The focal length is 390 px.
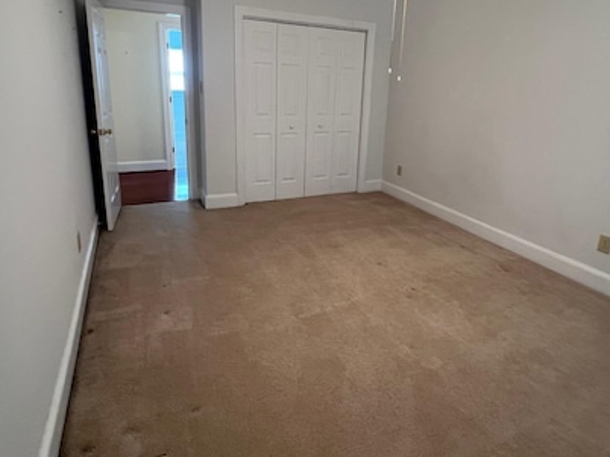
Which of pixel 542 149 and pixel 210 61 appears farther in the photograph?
pixel 210 61

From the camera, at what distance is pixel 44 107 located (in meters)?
1.86

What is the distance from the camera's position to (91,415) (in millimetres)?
1791

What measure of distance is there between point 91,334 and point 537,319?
2.58 meters

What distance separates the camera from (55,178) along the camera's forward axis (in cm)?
201

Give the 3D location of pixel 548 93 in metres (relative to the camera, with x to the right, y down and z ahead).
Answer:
(1.90, -1.06, 2.77)

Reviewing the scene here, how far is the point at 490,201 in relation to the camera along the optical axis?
3.45 metres

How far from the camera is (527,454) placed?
1589mm

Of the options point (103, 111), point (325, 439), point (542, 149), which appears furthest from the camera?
point (103, 111)

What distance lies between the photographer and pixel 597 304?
256 cm

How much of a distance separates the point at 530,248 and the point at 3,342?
3.35 m

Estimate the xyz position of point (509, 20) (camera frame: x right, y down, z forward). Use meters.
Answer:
(1.72, -1.75, 2.94)

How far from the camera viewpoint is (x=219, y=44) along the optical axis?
12.1 feet

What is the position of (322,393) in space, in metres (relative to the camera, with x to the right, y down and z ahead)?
(0.09, 0.73, 1.88)

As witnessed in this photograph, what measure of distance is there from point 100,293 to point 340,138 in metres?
3.04

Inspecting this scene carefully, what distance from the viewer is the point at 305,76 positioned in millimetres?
4191

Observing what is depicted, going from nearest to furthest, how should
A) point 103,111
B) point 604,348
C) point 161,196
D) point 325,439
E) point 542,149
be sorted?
point 325,439, point 604,348, point 542,149, point 103,111, point 161,196

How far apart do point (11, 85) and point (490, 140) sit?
3.35 metres

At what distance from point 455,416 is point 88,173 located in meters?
3.12

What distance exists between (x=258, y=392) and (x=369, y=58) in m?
3.82

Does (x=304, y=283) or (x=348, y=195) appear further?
(x=348, y=195)

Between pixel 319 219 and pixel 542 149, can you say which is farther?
pixel 319 219

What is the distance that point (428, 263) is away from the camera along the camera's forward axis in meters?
3.09
